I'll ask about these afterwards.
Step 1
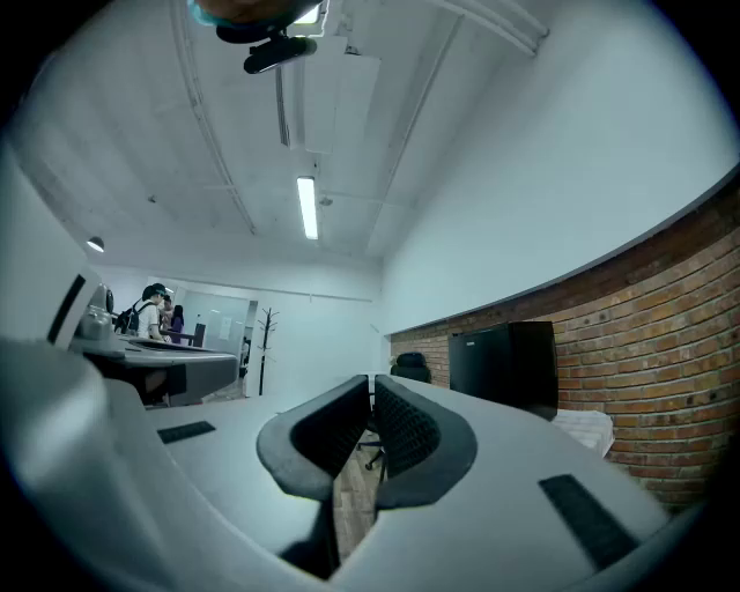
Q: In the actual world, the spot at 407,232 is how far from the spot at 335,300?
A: A straight line from the spot at 407,232 to the spot at 335,300 would be 188cm long.
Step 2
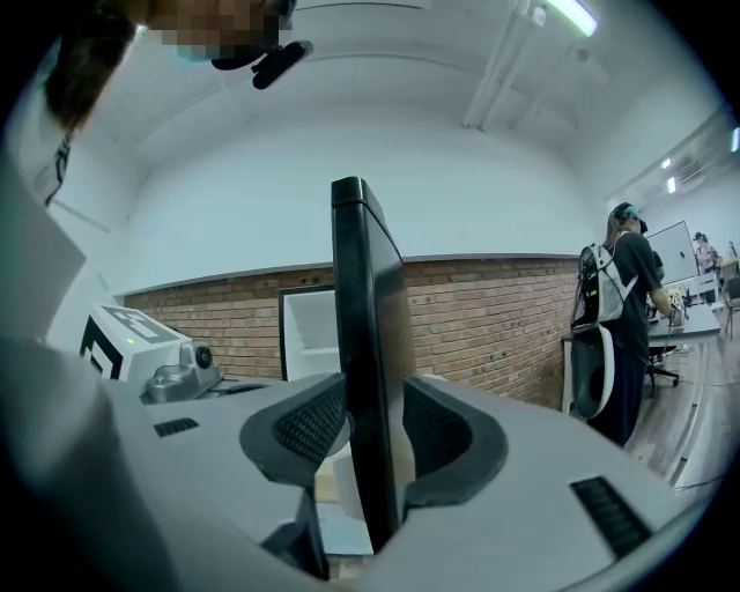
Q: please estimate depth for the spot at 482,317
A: The spot at 482,317 has a depth from the camera of 103cm.
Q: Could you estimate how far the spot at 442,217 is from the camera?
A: Along the camera's viewing axis, the spot at 442,217 is 98cm out.
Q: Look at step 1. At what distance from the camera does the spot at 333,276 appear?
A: From the lens, the spot at 333,276 is about 361cm away.
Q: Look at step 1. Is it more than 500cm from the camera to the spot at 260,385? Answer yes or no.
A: No.
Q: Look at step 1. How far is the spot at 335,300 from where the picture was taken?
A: In camera coordinates, the spot at 335,300 has a depth of 347cm.
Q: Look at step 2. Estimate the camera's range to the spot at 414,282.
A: Measured from the camera, the spot at 414,282 is 105cm away.
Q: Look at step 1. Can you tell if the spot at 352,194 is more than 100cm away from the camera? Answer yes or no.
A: Yes.
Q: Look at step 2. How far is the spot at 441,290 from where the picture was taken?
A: Measured from the camera, the spot at 441,290 is 105cm away.
